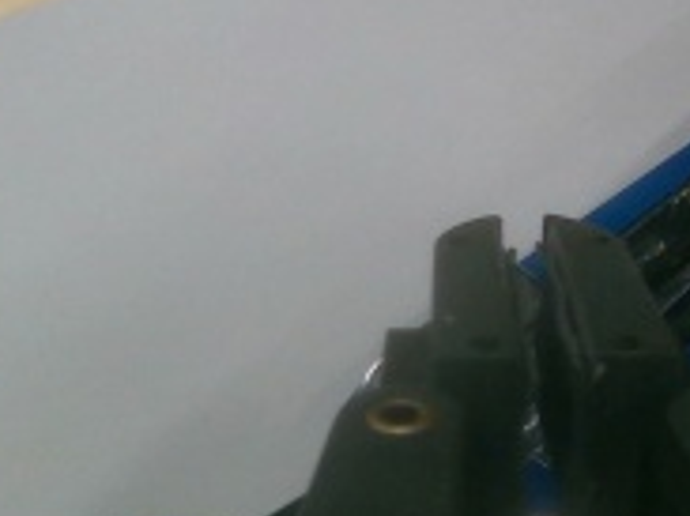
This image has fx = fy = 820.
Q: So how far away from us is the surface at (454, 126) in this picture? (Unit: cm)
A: 20.8 cm
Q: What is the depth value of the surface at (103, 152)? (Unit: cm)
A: 20.8 cm
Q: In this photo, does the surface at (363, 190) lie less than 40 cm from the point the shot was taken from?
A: yes
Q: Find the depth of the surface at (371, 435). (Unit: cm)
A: 7.0 cm
